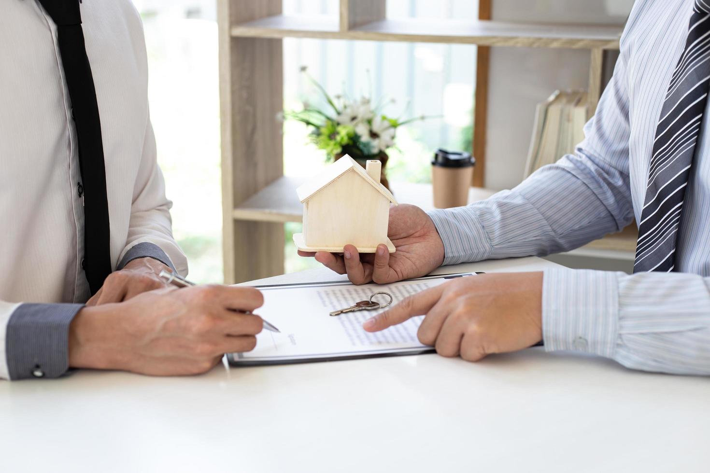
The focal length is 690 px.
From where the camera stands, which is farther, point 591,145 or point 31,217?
point 591,145

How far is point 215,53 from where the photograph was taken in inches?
140

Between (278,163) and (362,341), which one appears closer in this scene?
(362,341)

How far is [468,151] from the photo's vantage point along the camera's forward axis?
313cm

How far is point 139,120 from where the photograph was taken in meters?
1.14

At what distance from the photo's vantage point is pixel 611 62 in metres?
2.13

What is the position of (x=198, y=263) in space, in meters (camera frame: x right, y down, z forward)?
(-0.85, 0.15, 3.78)

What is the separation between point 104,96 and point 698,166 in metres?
0.91

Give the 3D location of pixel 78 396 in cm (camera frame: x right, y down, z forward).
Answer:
(-30, 17, 74)

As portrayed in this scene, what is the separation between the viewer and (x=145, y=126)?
117 centimetres

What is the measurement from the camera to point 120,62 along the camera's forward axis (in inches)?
43.7

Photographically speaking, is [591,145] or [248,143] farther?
[248,143]

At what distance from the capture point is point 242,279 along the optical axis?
7.58ft

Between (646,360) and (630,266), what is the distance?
1.62 meters

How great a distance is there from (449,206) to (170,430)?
1.48 m

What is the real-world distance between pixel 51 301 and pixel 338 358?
0.48 metres

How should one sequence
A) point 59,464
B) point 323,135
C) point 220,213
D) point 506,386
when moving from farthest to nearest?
point 220,213, point 323,135, point 506,386, point 59,464

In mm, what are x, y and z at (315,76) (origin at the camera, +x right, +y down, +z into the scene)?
(-186, -744, 3230)

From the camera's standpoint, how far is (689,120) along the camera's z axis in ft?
3.40

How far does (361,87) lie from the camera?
3164 millimetres

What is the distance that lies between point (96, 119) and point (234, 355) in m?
0.44

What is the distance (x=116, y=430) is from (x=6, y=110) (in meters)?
0.51

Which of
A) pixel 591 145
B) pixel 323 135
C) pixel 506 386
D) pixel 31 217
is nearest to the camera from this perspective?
pixel 506 386
